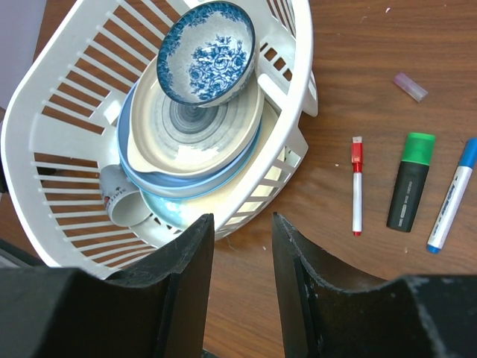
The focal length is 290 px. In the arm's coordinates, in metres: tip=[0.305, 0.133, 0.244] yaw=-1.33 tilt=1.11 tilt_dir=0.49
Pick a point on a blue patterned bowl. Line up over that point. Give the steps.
Blue patterned bowl: pixel (206, 57)
Going straight down, the gripper lands at: (326, 228)
Gap right in the image ≈ -0.119 m
Gap up in the image ≈ 0.205 m
Image right, in the arm's axes = (cos(yaw), sin(yaw)) = (cos(-1.33), sin(-1.33)) = (0.238, -0.971)
Image up, in the arm's axes = (-sin(yaw), cos(yaw)) = (0.971, 0.238)
Move = gap right × image right + gap up × image up = -0.119 × (0.238, -0.971) + 0.205 × (0.971, 0.238) = (0.171, 0.164) m
New position = tip + move = (0.305, 0.133) + (0.171, 0.164) = (0.476, 0.297) m
Length of the move = √(0.171² + 0.164²) = 0.237 m
Lined up to begin with (within 0.02 m)? 0.237 ≥ 0.02, so no
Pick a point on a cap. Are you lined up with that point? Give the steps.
Cap: pixel (419, 143)
Going straight down, the gripper lands at: (326, 228)
Gap right in the image ≈ 0.104 m
Gap up in the image ≈ 0.087 m
Image right, in the arm's axes = (cos(yaw), sin(yaw)) = (cos(-1.33), sin(-1.33)) = (0.238, -0.971)
Image up, in the arm's axes = (-sin(yaw), cos(yaw)) = (0.971, 0.238)
Move = gap right × image right + gap up × image up = 0.104 × (0.238, -0.971) + 0.087 × (0.971, 0.238) = (0.109, -0.080) m
New position = tip + move = (0.305, 0.133) + (0.109, -0.080) = (0.414, 0.053) m
Length of the move = √(0.109² + (-0.080)²) = 0.135 m
Lined up (within 0.02 m)? 0.135 ≥ 0.02, so no
